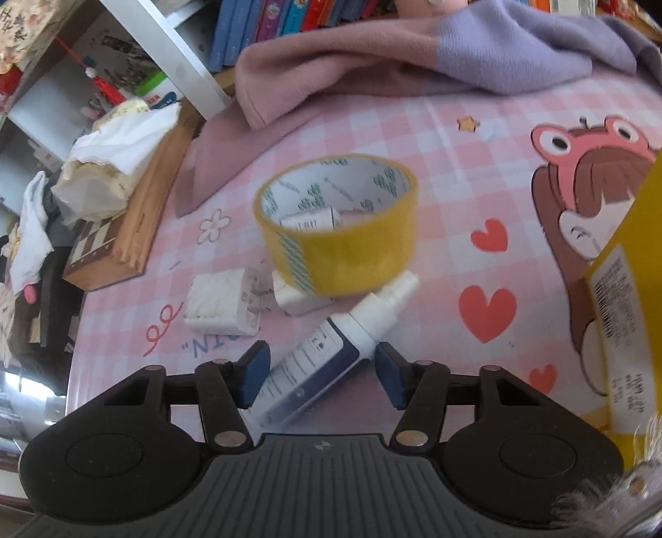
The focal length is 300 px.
camera to the point at (536, 434) distance pls
Answer in inches.

1.9 inches

camera to the point at (247, 282) distance pls
Answer in inches.

7.9 inches

camera to the point at (258, 150) distance pls
Answer in inches.

11.0 inches

camera to the point at (478, 202) distance pls
Answer in inches.

7.1 inches

camera to the point at (161, 212) distance pls
Answer in inches.

12.7 inches

camera to the point at (361, 481) distance pls
Answer in inches.

1.7 inches

Distance, the point at (478, 202) to the point at (536, 434) in inches?

6.5 inches

